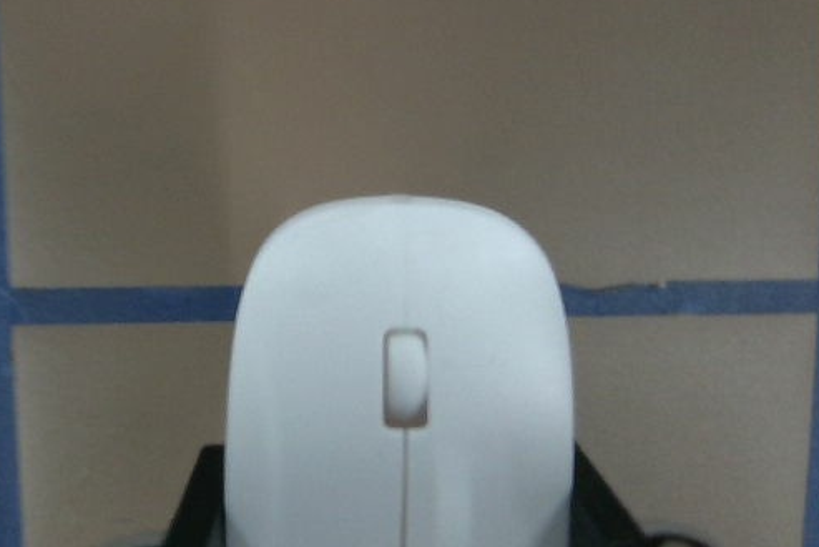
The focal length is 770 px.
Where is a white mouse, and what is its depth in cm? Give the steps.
Position in the image: (401, 418)
Edges: (230, 398), (570, 398)
Apparent span = 570 - 230 = 340 px
Actual span ≈ 5.7 cm
Distance = focal length * actual span / apparent span = 770 * 5.7 / 340 = 12.9 cm
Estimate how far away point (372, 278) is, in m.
0.127
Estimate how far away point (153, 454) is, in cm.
21.6
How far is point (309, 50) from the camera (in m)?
0.208
